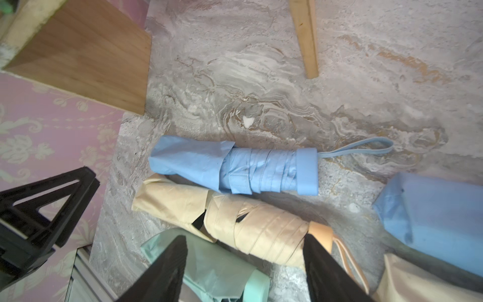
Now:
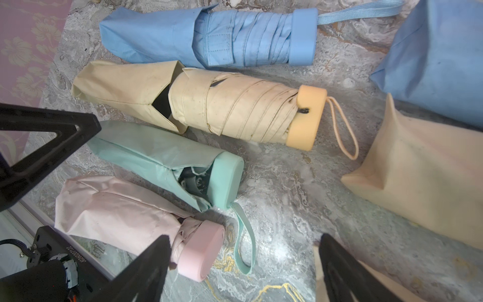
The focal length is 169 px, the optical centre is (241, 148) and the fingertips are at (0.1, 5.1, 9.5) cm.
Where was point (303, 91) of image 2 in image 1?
[312, 229]
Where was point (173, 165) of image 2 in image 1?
[214, 294]
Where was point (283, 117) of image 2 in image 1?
[297, 257]
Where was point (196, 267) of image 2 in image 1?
out of view
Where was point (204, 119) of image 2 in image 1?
[233, 243]
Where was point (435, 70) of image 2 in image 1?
[420, 243]
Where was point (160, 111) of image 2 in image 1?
[197, 227]
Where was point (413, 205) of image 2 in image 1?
out of view
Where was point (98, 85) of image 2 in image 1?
[150, 204]
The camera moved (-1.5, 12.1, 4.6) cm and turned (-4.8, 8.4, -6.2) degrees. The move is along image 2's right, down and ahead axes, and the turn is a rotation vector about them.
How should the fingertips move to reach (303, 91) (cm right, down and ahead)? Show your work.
Match in image 1: (312, 229)
Lens distortion: small, but non-square pixels can throw off triangulation
Estimated depth ≈ 14.7 cm
Right of the camera ≈ 5.4 cm
Down from the camera ≈ -4.6 cm
Offset = (right, down, depth) - fingertips = (5.4, -4.6, 14.7) - (0.1, 5.1, 9.5) = (5.3, -9.7, 5.2) cm
Between the fingers? no
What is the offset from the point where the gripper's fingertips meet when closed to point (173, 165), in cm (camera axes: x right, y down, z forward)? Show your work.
Match in image 1: (214, 294)
Lens distortion: small, but non-square pixels can throw off triangulation
Estimated depth ≈ 15.5 cm
Right of the camera ≈ -6.2 cm
Down from the camera ≈ 1.4 cm
Offset = (right, down, depth) - fingertips = (-6.2, 1.4, 15.5) - (0.1, 5.1, 9.5) = (-6.3, -3.7, 6.0) cm
Between the fingers? no
